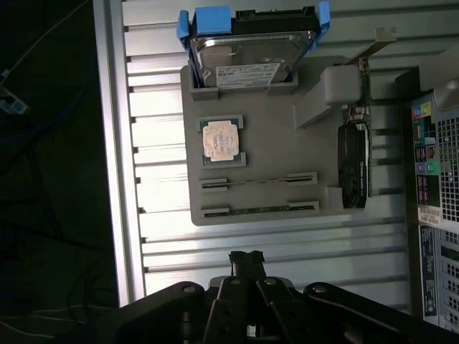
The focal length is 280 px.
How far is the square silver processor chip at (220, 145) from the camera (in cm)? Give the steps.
True span ≈ 4.9 cm
Edge pixels: (219, 121), (221, 160)
Span in pixels = sqrt((221 - 219)^2 + (160 - 121)^2) = 39 px
Distance = focal length * true span / span in pixels = 280 * 4.9 / 39 = 35.2 cm
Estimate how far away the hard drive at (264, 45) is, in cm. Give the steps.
True span ≈ 10.9 cm
Edge pixels: (187, 49), (315, 44)
Span in pixels = sqrt((315 - 187)^2 + (49 - 44)^2) = 128 px
Distance = focal length * true span / span in pixels = 280 * 10.9 / 128 = 23.8 cm
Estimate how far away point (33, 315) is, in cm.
120.7
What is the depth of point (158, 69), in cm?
36.9
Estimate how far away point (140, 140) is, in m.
0.370
